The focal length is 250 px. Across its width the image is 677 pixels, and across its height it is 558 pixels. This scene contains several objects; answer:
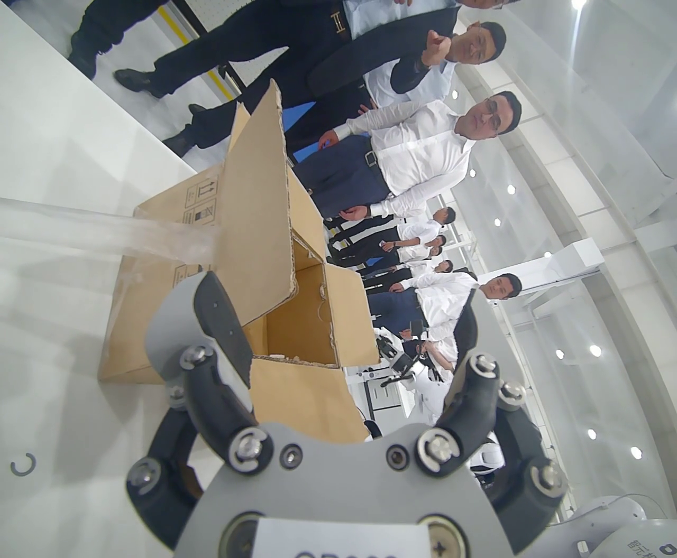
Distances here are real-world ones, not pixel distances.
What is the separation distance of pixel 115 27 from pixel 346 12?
0.916m

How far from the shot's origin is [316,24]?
930 millimetres

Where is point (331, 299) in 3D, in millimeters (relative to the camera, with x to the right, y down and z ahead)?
(-23, 43, 535)

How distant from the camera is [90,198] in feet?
0.958

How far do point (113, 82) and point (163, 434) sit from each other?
1689 millimetres

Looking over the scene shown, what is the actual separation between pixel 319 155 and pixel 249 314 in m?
1.317

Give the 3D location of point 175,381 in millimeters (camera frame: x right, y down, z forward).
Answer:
(-54, 33, 79)

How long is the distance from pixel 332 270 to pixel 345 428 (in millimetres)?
326

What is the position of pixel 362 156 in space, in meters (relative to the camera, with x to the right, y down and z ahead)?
(0.094, -0.602, 1.224)

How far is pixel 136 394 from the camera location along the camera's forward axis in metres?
0.283

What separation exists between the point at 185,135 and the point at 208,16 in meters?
1.015

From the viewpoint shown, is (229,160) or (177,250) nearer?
(177,250)

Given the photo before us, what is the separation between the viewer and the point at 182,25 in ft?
5.021

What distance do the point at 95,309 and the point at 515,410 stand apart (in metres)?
0.386

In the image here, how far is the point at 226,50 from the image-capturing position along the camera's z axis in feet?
3.450

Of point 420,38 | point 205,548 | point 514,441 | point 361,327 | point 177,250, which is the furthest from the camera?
point 420,38

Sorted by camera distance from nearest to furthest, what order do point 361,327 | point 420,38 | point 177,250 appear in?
point 177,250
point 361,327
point 420,38

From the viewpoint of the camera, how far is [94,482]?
0.720 feet

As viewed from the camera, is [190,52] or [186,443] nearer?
[186,443]

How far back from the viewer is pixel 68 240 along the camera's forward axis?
171mm

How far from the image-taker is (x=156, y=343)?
0.079 meters

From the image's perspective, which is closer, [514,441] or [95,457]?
[514,441]

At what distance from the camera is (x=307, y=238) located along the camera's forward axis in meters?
0.506
